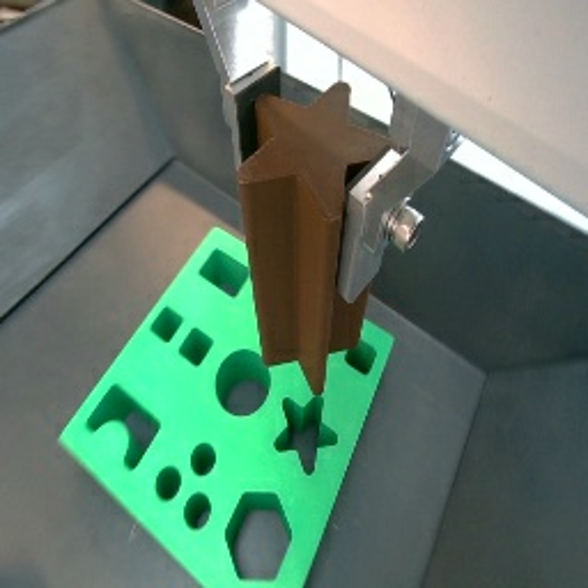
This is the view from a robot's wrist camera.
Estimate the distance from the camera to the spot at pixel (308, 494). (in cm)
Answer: ~29.9 centimeters.
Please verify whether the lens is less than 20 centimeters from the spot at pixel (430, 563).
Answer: No.
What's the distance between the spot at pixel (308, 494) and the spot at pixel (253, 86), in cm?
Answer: ~24.9 centimeters.
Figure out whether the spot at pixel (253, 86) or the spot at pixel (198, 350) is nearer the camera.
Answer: The spot at pixel (253, 86).
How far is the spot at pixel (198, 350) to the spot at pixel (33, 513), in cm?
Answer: ~19.0 centimeters.
